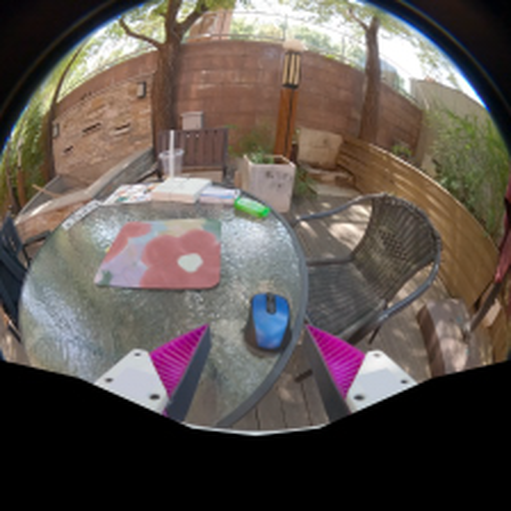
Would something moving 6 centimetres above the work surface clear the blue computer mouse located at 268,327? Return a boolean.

true

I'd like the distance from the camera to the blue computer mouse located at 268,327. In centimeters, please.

about 23.5 centimetres

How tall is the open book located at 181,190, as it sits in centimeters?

about 2.9 centimetres

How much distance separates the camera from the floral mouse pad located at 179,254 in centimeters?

about 36.2 centimetres

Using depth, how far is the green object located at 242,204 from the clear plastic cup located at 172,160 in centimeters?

about 31.5 centimetres

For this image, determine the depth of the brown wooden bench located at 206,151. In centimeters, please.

about 113.2 centimetres

